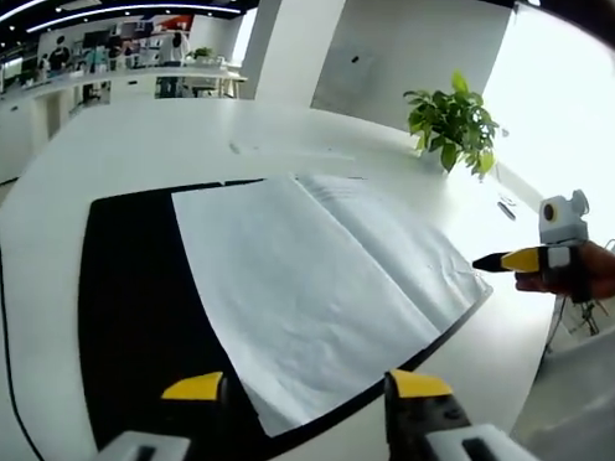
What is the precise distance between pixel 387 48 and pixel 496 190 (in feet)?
7.879

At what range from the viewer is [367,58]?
2.704m

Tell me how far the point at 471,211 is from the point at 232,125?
2.167 feet

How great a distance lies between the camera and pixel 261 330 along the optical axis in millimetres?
186

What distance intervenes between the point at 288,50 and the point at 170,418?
9.907ft

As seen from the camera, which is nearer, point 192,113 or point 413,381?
point 413,381

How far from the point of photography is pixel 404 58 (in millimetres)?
2386

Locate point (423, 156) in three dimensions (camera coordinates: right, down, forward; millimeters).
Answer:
(421, -278, 868)

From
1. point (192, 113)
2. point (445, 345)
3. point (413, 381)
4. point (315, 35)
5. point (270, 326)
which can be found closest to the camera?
point (413, 381)

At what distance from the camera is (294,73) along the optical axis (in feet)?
8.382

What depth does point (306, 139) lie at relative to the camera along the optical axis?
0.642 meters

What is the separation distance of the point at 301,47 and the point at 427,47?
137.8cm

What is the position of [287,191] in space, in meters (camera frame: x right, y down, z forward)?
(-0.028, -0.054, 0.360)

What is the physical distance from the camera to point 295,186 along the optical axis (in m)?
0.375

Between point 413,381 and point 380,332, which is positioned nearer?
point 413,381

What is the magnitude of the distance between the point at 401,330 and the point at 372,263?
0.281 feet

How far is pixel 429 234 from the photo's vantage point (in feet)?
1.240

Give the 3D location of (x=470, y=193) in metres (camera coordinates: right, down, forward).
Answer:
(0.561, -0.139, 0.774)

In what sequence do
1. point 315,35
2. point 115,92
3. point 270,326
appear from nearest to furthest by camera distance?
1. point 270,326
2. point 115,92
3. point 315,35

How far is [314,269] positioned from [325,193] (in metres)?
0.155

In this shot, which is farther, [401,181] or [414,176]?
[414,176]

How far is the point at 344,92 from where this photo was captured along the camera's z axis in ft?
10.137

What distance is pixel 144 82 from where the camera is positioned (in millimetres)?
1574
